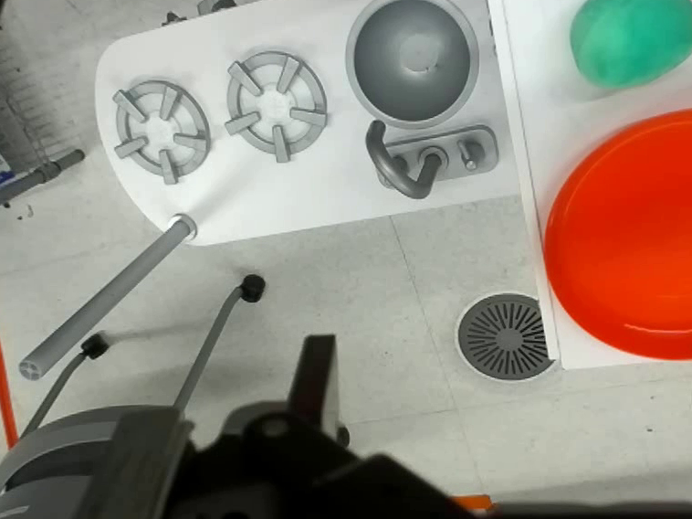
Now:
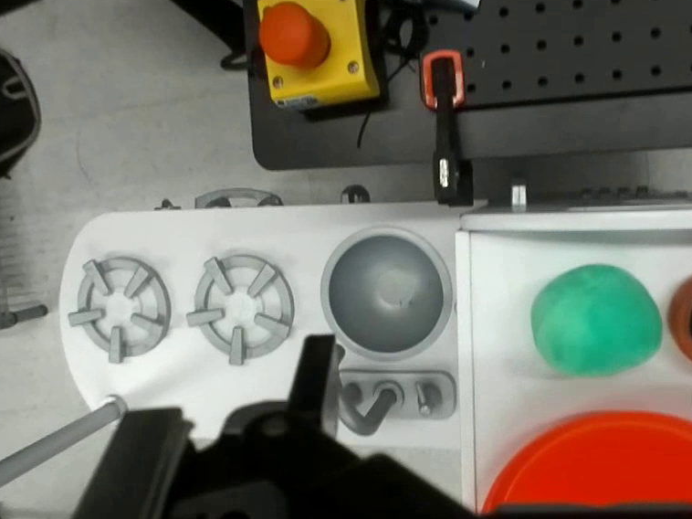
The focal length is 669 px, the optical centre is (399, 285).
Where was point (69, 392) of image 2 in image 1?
[132, 224]
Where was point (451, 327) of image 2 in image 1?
[487, 77]
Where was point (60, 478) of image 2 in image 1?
[148, 302]
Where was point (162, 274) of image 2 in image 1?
[190, 90]
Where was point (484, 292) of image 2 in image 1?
[521, 28]
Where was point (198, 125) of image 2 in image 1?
out of view
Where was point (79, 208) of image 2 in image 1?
[80, 44]
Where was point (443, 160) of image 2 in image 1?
out of view
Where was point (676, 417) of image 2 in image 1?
out of view
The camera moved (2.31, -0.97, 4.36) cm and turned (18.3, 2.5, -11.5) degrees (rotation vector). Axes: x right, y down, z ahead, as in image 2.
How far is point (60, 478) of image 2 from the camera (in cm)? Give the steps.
Same point in image 1: (148, 302)
Lens distortion: small
Without the rotation = (148, 302) rotated by (-18.3, -2.5, 11.5) degrees = (80, 467)
Shift in x = 80 - 60 = 20 px
Pixels from centre = 80 - 399 = -319 px
Depth = (focal length * move right - pixels from centre * move ahead) / shift = (669 * 2.31 - (-319) * 4.36) / 20 = (1545.39 - (-1390.84)) / 20 = 2936.23 / 20 = 146.8 cm
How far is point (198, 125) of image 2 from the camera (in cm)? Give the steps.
Same point in image 1: out of view, so can't triangulate
Estimated depth ≈ 132.6 cm
